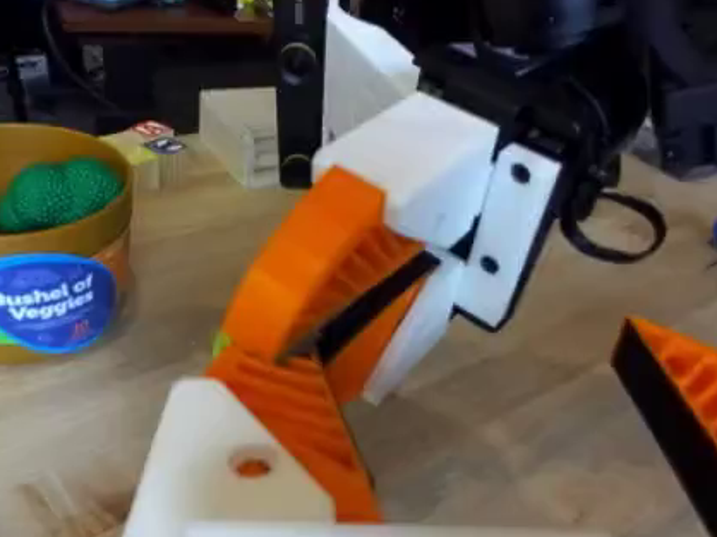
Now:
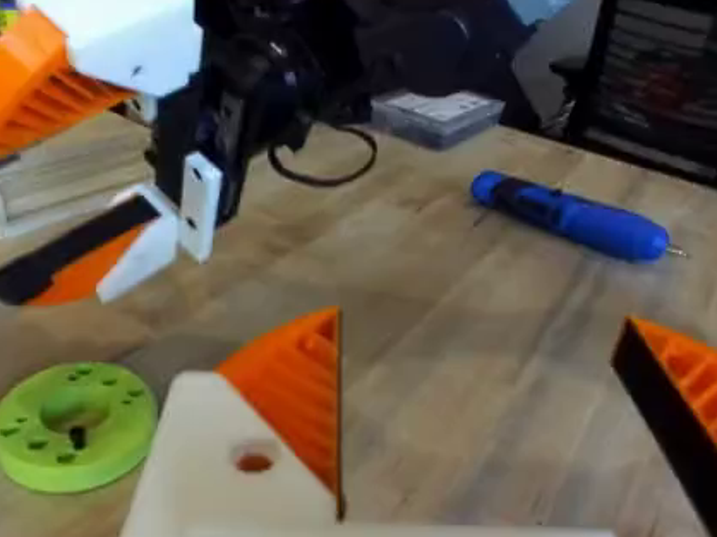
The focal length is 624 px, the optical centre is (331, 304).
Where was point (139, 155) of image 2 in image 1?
hidden
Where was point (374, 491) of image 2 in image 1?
[545, 503]
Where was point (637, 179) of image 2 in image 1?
out of view
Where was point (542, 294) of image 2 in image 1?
out of view
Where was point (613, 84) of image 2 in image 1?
out of view
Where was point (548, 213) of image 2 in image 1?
out of view
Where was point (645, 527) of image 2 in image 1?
out of view
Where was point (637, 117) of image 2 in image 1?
out of view
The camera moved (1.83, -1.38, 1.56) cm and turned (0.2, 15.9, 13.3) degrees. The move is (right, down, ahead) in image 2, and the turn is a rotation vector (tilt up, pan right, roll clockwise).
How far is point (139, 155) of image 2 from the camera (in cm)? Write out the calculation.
In image 1: hidden, so can't triangulate
Estimated depth ≈ 65.0 cm
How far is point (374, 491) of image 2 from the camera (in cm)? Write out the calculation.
In image 1: (545, 503)
Lens distortion: small
With the camera's turn undone = (545, 503) rotated by (-0.2, -15.9, -13.3) degrees = (403, 461)
Shift in y = 461 − 491 = -30 px
Pixels from centre = 461 − 304 = 157 px
Depth = (focal length × move down − pixels from centre × move ahead) ÷ shift = (624 × (-1.38) − 157 × 1.56) ÷ (-30) = (-861.12 − 244.92) ÷ (-30) = -1106.04 ÷ (-30) = 36.9 cm
